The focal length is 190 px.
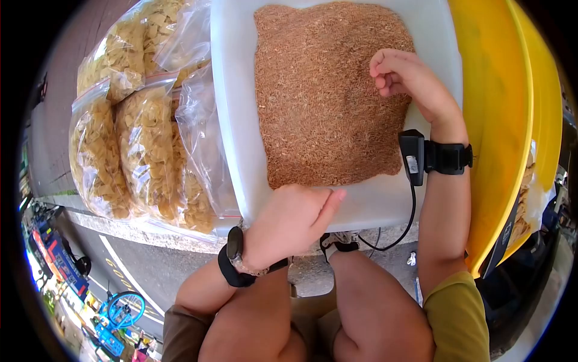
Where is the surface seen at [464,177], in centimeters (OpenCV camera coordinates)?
(20.3, -1.2, 16.4)

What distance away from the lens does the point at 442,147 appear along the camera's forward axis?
163mm

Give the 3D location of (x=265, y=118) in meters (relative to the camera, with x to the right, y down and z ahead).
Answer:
(-0.055, -0.103, 0.262)

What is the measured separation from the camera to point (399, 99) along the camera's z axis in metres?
0.245

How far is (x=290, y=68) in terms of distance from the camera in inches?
9.68

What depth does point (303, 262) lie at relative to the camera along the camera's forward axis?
2.577 feet

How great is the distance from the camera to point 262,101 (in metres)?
0.252

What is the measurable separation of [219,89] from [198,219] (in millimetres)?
170

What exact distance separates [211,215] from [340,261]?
0.261 metres

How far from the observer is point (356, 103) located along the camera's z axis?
0.881ft

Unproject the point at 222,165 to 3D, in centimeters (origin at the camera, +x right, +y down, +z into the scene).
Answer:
(-9.2, -2.4, 19.9)

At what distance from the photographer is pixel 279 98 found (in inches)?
10.10

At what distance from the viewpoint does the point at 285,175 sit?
30.5cm

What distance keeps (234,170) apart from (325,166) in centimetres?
14.6

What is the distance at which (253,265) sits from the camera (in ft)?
0.626
